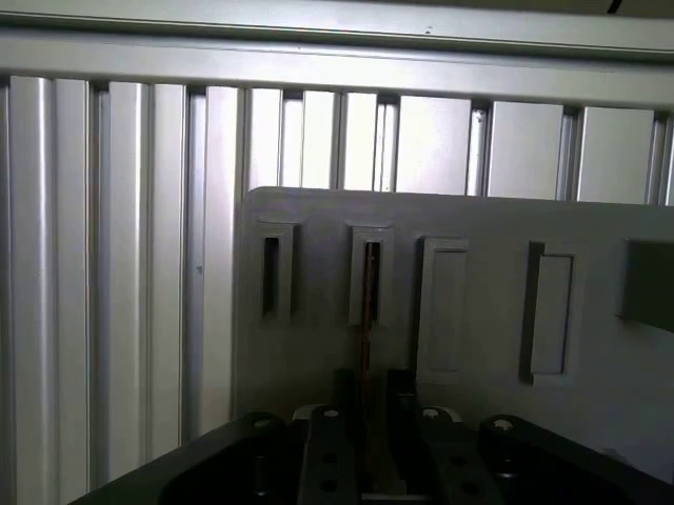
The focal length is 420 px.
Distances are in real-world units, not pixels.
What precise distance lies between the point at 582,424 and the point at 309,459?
0.142 m

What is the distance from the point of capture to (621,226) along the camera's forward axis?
0.556 feet

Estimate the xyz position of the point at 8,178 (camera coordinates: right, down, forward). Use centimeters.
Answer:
(-13.7, -3.3, 17.2)

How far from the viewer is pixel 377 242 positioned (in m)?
0.151

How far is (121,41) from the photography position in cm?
17.0

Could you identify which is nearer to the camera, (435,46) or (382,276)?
(382,276)

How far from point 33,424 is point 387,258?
0.169 meters

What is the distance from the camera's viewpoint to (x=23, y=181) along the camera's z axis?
0.171m

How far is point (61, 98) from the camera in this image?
0.169 meters

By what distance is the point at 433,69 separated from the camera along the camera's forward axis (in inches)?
6.74

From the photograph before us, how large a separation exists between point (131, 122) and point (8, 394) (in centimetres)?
12.9

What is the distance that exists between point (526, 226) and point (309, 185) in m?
0.090

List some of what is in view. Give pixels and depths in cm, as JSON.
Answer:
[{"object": "ram", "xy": [368, 305], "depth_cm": 15.7}]

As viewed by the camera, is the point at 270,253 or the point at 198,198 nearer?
the point at 270,253

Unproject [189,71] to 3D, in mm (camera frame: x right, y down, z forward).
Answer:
(-61, -76, 168)

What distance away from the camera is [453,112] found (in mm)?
173

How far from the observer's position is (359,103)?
0.564 ft
